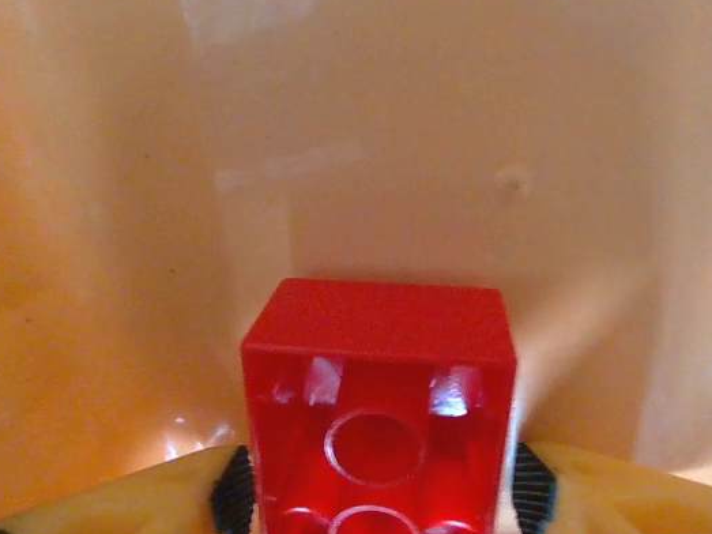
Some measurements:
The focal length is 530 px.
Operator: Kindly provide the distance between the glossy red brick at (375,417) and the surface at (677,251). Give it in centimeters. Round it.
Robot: ~5 cm
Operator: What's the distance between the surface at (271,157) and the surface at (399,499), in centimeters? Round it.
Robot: ~5 cm
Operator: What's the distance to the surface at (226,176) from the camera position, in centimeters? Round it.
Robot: ~8 cm
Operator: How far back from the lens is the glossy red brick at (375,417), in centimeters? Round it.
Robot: ~7 cm
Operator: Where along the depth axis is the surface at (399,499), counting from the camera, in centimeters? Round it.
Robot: ~8 cm
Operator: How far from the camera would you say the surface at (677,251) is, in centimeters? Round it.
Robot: ~7 cm
